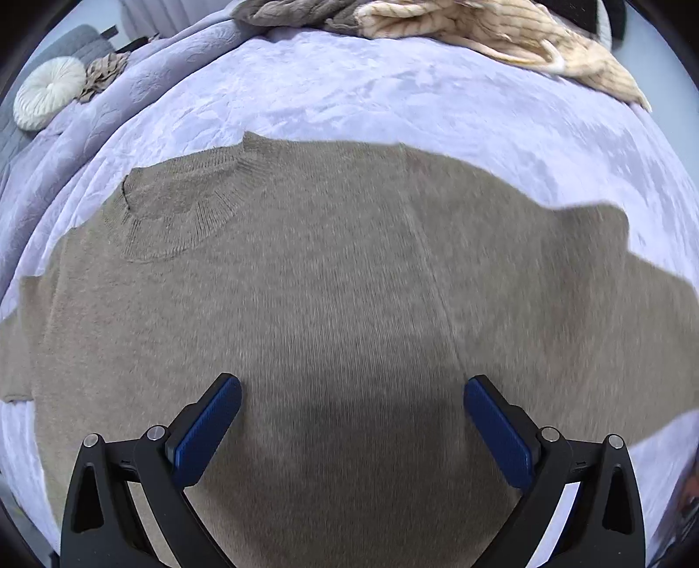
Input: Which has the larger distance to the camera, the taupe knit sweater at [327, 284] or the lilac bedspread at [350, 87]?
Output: The lilac bedspread.
